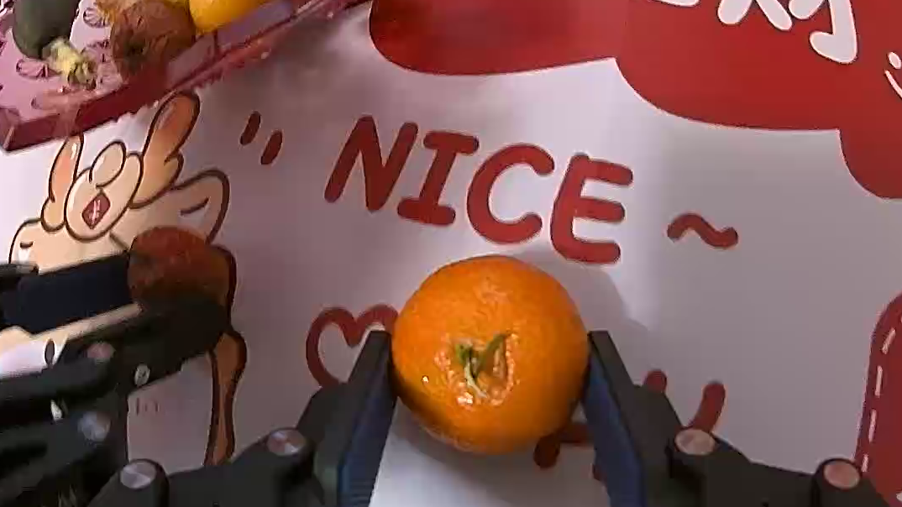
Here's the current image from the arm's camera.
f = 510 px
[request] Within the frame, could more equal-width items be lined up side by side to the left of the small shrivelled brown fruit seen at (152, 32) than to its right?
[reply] no
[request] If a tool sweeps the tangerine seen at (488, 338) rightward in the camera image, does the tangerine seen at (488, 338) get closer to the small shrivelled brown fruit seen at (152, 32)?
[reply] no
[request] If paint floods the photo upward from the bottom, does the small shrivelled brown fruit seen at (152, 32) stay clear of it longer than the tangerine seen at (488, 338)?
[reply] yes
